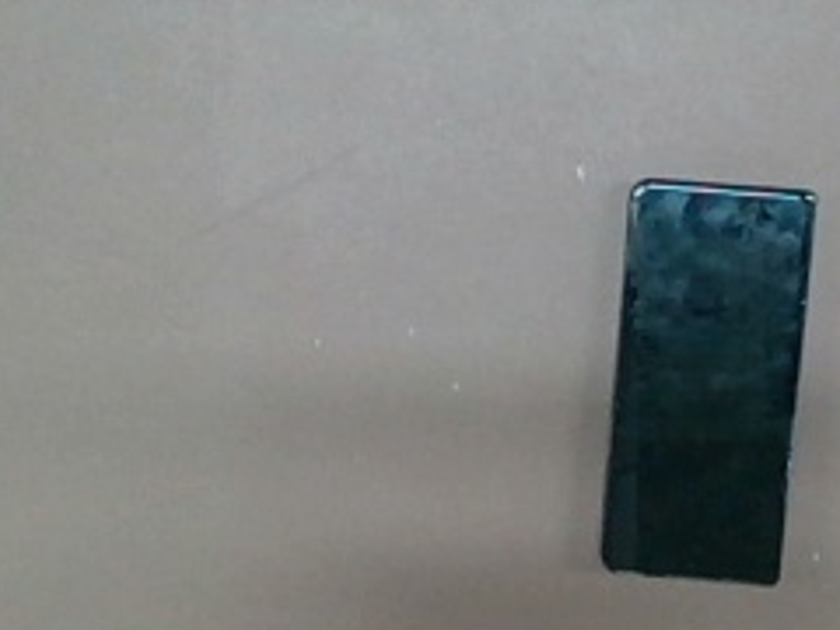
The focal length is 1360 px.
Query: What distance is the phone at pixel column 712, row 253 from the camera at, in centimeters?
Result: 53.2cm
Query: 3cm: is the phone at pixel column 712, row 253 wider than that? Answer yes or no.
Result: yes
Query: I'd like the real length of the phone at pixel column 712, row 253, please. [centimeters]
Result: 15.6cm
